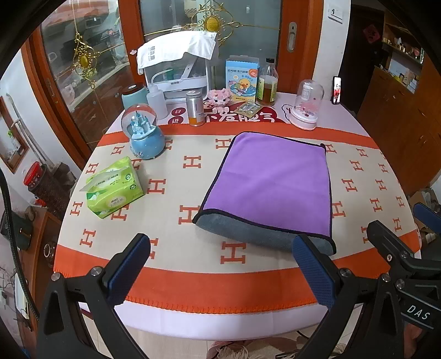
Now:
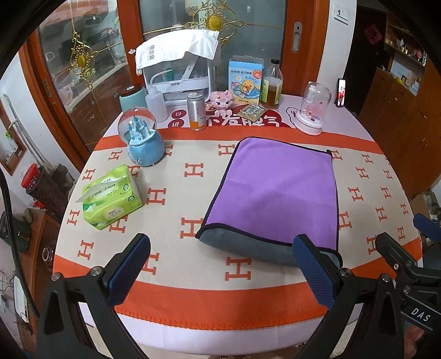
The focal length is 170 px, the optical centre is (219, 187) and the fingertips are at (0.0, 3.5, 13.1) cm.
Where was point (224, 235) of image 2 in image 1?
[220, 220]
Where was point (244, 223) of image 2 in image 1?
[240, 209]
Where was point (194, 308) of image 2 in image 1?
[191, 291]
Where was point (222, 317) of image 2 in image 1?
[218, 301]
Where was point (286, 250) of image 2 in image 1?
[280, 235]
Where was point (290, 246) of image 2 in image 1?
[283, 231]
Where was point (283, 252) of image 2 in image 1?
[277, 237]
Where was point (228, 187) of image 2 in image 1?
[224, 177]
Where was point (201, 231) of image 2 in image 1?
[198, 216]
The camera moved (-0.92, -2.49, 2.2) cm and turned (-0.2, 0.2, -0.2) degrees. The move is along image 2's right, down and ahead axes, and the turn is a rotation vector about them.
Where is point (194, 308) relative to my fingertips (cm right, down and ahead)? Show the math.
In image 1: (191, 291)
Lens distortion: too large to triangulate
Depth by eye ≈ 23.9 cm
Right of the camera ≈ -4.3 cm
Down from the camera ≈ 21.1 cm
Offset = (right, down, depth) - fingertips = (-4.3, 21.1, 23.9) - (0.0, 3.5, 13.1) = (-4.3, 17.6, 10.8) cm
Between the fingers? no
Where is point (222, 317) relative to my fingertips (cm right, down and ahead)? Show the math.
In image 1: (218, 301)
Lens distortion: too large to triangulate
Depth by eye ≈ 22.8 cm
Right of the camera ≈ 0.5 cm
Down from the camera ≈ 22.4 cm
Offset = (right, down, depth) - fingertips = (0.5, 22.4, 22.8) - (0.0, 3.5, 13.1) = (0.5, 18.9, 9.7) cm
Between the fingers? no
